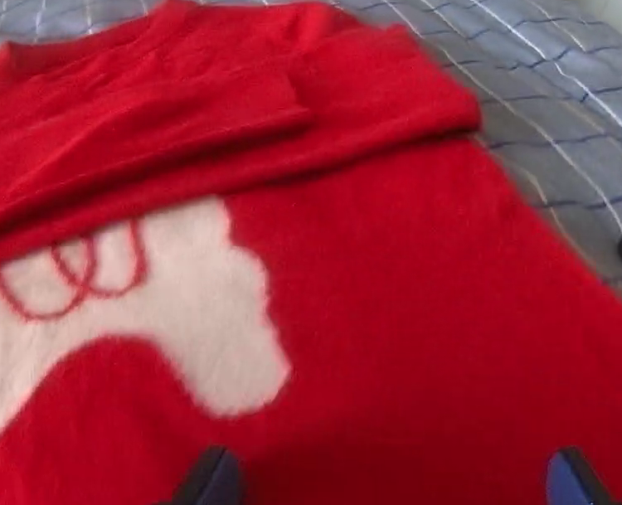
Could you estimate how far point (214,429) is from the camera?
13.2 cm
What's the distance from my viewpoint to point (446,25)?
40.1 cm
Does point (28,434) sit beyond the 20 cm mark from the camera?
nope
